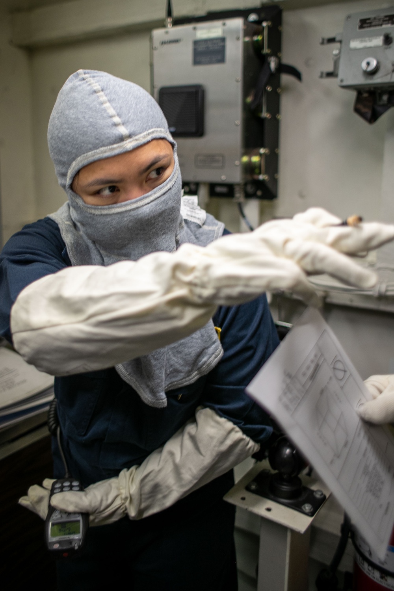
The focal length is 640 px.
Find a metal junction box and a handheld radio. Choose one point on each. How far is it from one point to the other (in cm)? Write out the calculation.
Metal junction box: pixel (221, 99), depth ≈ 142.1 cm
Handheld radio: pixel (58, 520), depth ≈ 101.2 cm
Gap across the image ≈ 84.3 cm
Depth gap = 142.1 - 101.2 = 40.9 cm
Distance = √(gap across the image² + depth gap²) = √(84.3² + 40.9²) = 93.7 cm
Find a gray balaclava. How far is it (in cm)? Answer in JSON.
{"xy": [128, 223], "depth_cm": 91.6}
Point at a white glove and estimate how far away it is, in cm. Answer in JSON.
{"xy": [156, 474], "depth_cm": 101.3}
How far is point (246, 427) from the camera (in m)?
1.021
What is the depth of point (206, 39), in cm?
140.6
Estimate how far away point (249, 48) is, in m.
1.391
